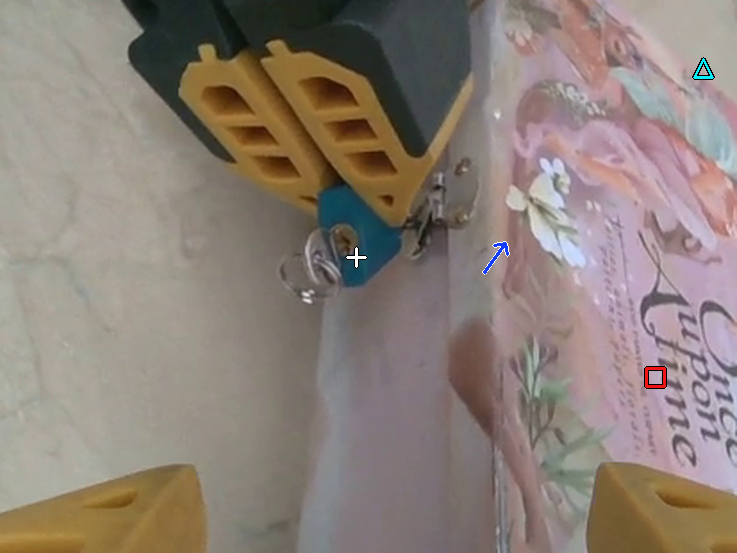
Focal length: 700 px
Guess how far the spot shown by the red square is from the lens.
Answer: That's 21 cm.
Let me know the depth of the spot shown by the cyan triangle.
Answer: Estimated at 50 cm.
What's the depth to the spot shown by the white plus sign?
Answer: The spot shown by the white plus sign sits about 17 cm away.
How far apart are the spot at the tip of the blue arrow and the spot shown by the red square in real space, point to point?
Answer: Somewhere around 7 cm.
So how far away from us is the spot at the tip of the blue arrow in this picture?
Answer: Somewhere near 19 cm.
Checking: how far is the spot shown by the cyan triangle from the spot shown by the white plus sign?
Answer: roughly 44 cm
